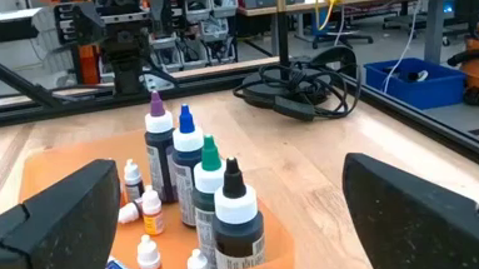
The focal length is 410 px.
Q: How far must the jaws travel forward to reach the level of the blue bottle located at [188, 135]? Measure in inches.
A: 9.0 inches
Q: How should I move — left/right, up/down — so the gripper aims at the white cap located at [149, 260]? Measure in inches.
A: 1.7 inches to the left, 6.2 inches down
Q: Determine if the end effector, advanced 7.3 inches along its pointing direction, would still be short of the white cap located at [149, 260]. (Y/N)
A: N
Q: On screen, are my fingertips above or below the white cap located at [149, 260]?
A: above
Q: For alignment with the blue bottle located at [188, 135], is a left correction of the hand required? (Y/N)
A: Y
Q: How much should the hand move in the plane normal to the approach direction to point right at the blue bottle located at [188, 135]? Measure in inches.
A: 0.6 inches to the left, 3.9 inches down
